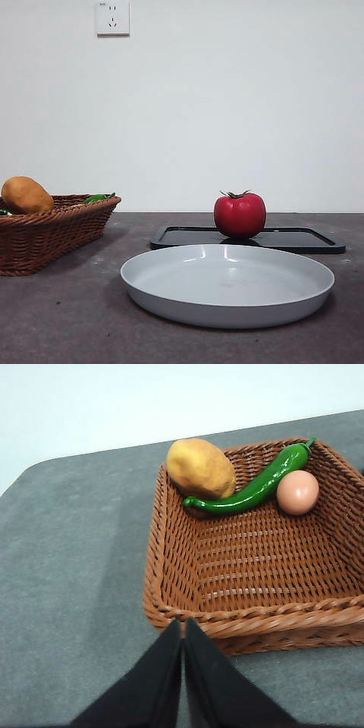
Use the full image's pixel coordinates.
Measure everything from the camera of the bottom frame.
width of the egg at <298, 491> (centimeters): 4.3
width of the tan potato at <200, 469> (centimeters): 7.9
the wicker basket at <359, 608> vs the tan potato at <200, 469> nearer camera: wicker basket
